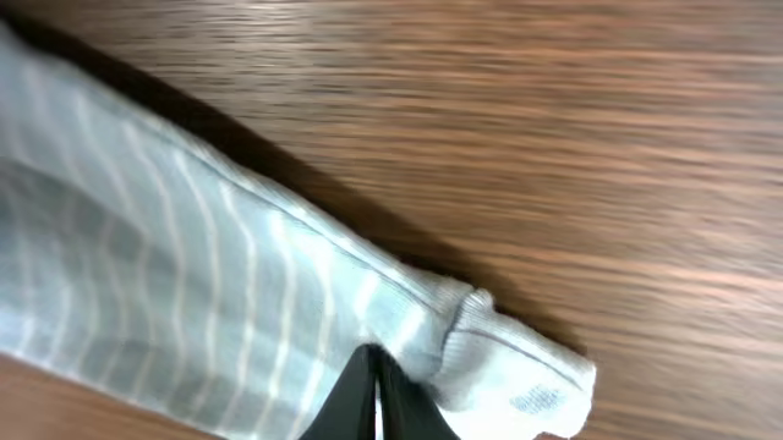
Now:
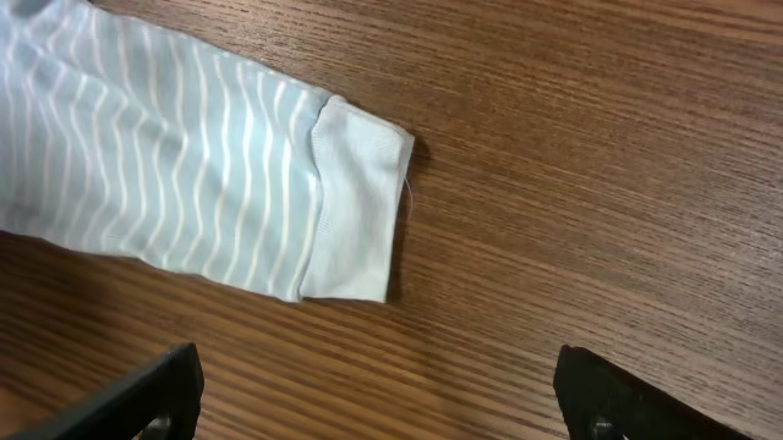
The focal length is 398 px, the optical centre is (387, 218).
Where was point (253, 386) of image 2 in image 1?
out of view
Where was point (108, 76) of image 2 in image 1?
out of view
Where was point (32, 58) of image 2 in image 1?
out of view
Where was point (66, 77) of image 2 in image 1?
out of view
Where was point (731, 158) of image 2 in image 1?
out of view
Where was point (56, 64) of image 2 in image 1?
out of view
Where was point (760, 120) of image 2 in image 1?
out of view
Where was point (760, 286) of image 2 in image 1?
out of view
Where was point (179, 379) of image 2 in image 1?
on the gripper
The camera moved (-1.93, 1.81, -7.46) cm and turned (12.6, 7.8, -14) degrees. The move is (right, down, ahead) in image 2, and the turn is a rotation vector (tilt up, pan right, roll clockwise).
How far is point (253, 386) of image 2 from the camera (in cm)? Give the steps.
In image 1: out of view, so can't triangulate
Estimated depth ≈ 18.1 cm
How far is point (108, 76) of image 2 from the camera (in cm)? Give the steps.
In image 1: out of view, so can't triangulate
Estimated depth ≈ 16.3 cm
